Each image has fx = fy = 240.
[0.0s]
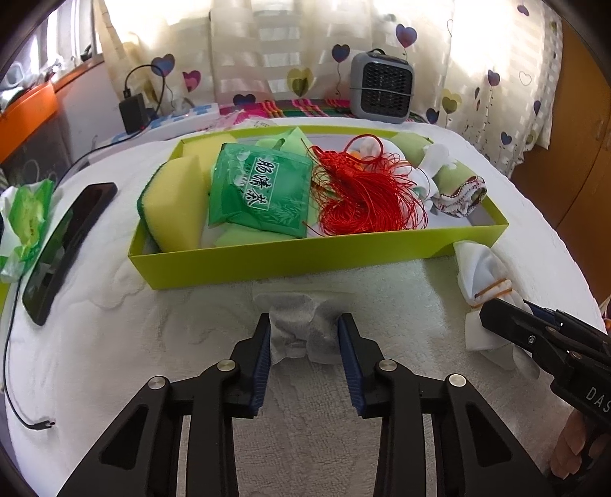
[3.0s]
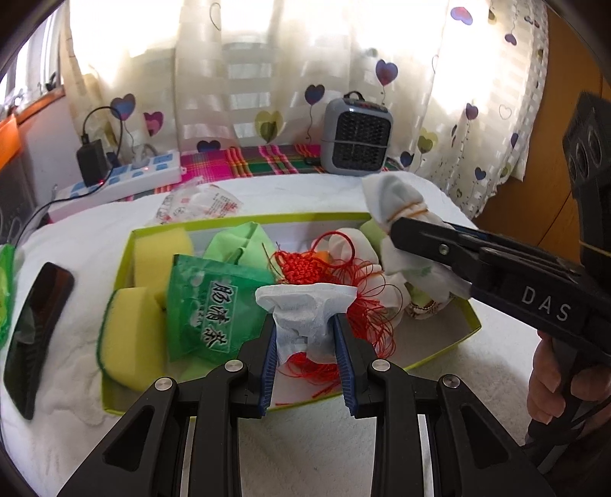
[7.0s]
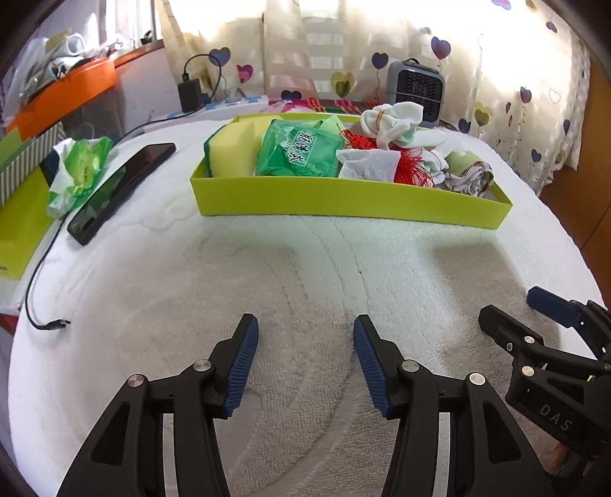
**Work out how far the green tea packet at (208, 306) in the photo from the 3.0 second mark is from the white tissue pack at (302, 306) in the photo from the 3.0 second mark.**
64 millimetres

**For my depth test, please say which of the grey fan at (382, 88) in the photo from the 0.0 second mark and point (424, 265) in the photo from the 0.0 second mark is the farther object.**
the grey fan at (382, 88) in the photo from the 0.0 second mark

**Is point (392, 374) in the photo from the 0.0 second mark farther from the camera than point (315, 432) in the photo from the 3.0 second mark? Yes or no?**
no

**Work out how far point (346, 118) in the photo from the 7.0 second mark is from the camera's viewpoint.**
240 millimetres

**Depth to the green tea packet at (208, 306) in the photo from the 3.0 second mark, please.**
138 millimetres

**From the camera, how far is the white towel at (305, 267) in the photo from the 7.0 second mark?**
147 millimetres

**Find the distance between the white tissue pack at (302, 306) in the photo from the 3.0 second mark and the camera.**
115 millimetres

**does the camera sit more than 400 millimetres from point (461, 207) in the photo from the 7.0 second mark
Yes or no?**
no

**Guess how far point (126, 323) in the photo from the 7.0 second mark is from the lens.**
115 millimetres

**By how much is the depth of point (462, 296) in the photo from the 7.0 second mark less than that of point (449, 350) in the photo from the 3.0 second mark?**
27 millimetres

